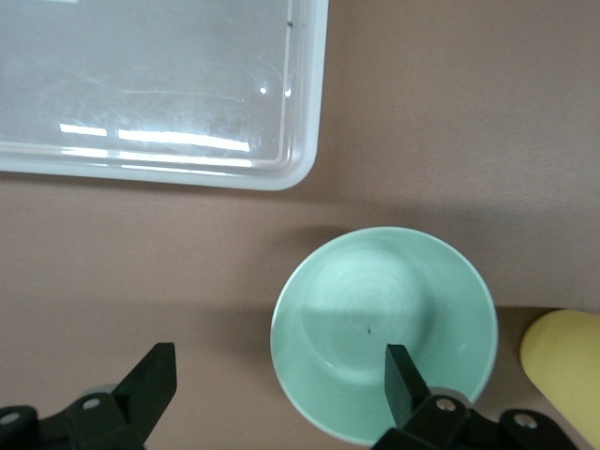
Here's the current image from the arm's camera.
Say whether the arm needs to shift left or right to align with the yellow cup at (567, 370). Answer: Right.
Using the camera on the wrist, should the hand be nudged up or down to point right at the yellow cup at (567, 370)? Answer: Down.
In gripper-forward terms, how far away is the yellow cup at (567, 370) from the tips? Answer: 0.035 metres.
